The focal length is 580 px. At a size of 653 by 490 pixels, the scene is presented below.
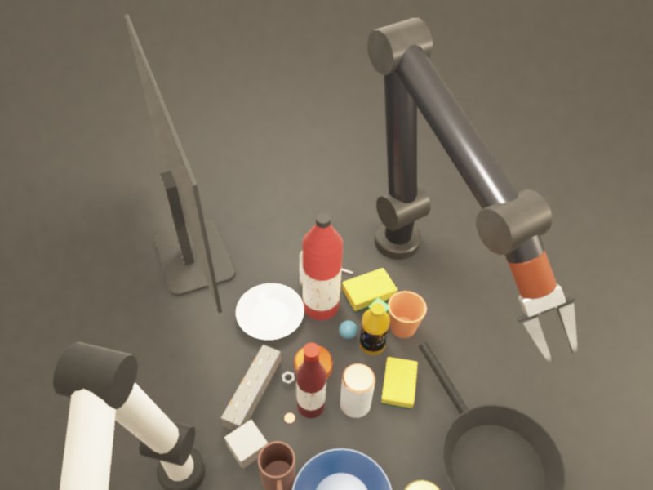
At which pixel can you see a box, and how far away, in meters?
[246, 443], 1.166 meters

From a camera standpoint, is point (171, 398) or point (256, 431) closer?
point (256, 431)

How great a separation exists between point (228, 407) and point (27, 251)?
0.735 metres

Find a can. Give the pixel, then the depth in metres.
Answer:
[357,390], 1.158 metres

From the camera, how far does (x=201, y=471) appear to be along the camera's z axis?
1134mm

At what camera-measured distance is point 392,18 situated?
2.371 meters

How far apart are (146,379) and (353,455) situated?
0.487m

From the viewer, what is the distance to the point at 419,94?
116.0cm

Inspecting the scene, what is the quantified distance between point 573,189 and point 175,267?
116.2 centimetres

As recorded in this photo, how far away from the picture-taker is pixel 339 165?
5.833 ft

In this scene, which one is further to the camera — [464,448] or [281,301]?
[281,301]

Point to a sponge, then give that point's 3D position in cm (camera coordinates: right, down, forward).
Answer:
[368, 289], at (10.3, 10.9, 142.8)

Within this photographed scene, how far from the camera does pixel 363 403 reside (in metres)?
1.195

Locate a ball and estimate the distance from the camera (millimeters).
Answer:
[348,330], 1347 millimeters

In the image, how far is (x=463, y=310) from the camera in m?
1.437

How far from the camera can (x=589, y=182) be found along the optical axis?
1.753m

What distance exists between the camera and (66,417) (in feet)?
4.050

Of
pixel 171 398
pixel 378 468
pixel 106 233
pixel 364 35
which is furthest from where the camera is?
pixel 364 35

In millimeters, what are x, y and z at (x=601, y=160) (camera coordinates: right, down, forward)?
(859, -263, 1821)

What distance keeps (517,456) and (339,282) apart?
1.712ft

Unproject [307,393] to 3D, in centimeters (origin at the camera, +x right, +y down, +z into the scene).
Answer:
(-3.8, 29.4, 115.9)
